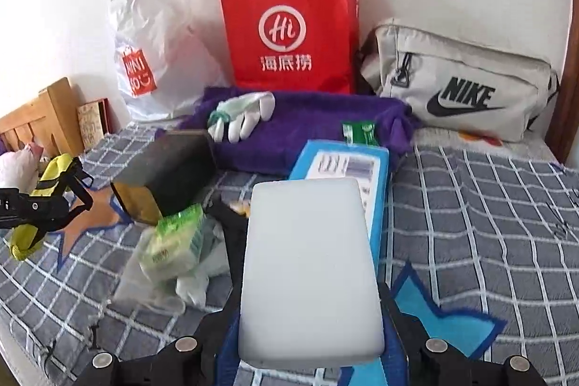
### Let's figure out how wide the white foam block is. Answer in mm.
About 52 mm

### which of the white foam block and the red paper bag at (291, 19) does the camera see from farther away
The red paper bag

### How far into the scene is the purple towel, counting from the camera (mm)?
About 478 mm

